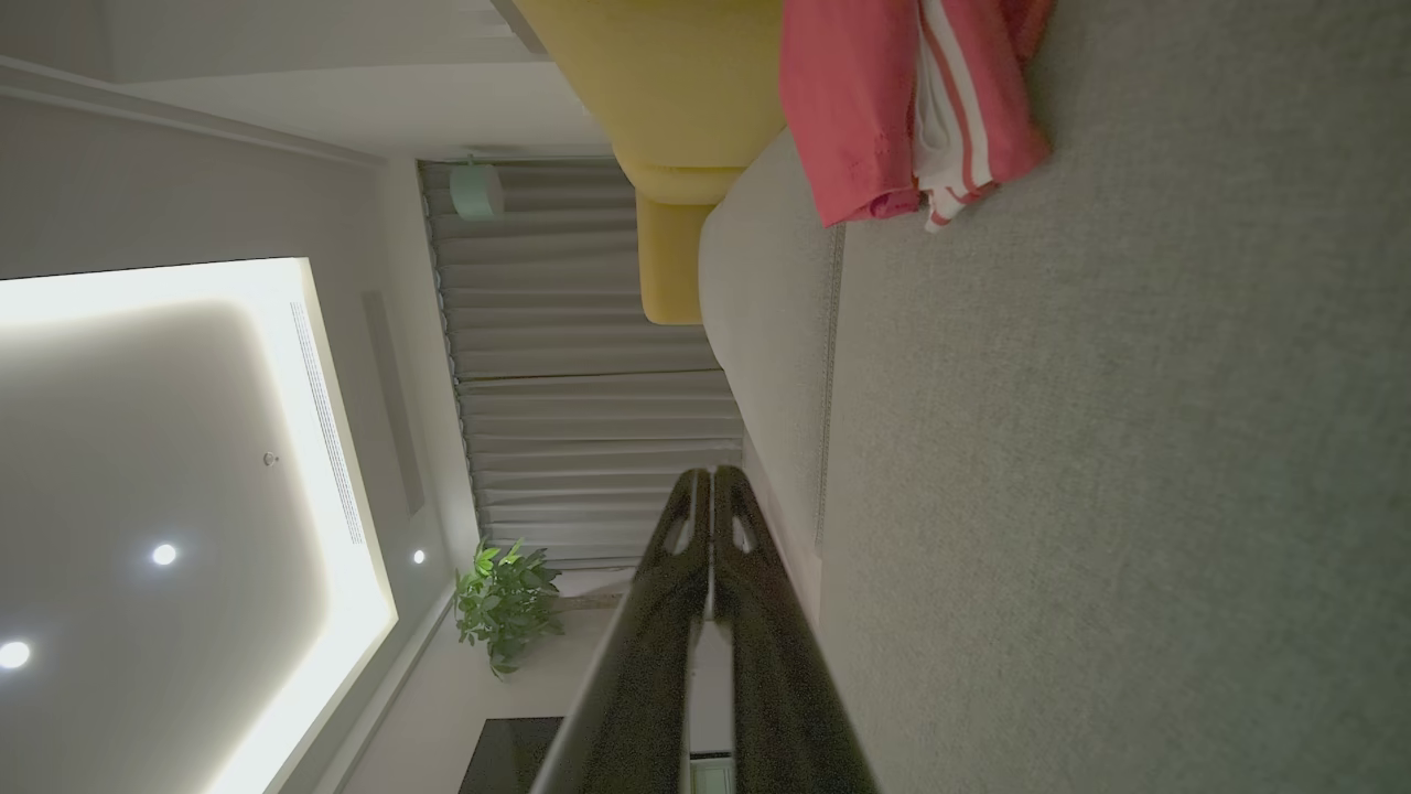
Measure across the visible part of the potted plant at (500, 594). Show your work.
Actual size ≈ 59.5 cm
Edges: (475, 561), (535, 638)
Size in the image = √((535 − 475)² + (638 − 561)²) = 98 px
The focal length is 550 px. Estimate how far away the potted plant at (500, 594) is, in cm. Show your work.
Distance from the camera = focal length × actual size ÷ size in the image = 550 × 59.5 ÷ 98 = 333.9 cm
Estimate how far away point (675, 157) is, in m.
1.305
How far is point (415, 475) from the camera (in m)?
3.405
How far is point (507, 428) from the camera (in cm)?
370.7
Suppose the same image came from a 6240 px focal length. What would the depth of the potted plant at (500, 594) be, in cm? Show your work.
Distance from the camera = focal length × actual size ÷ size in the image = 6240 × 59.5 ÷ 98 = 3788.6 cm
